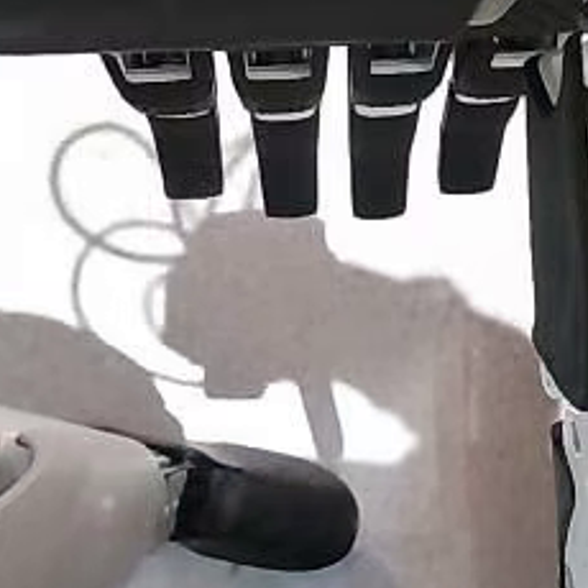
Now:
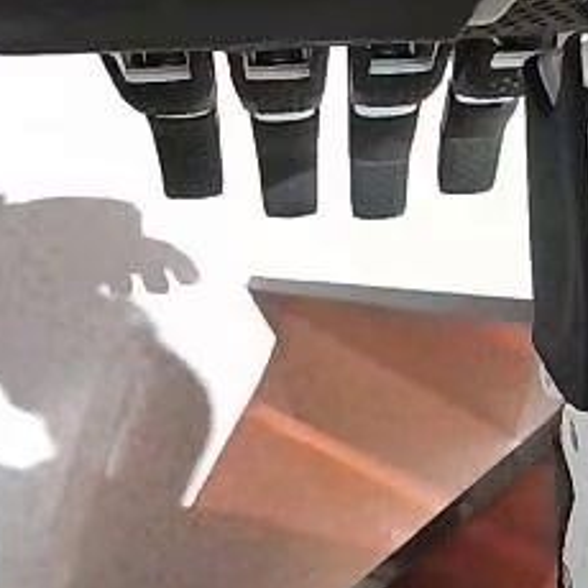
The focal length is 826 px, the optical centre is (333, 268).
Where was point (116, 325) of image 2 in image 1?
[432, 301]
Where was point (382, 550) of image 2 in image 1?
out of view
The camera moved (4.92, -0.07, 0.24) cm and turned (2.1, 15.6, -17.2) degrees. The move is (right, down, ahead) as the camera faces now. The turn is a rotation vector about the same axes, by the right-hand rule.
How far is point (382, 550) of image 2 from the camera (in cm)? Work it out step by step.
Same point in image 1: out of view, so can't triangulate
Depth by eye ≈ 60.2 cm
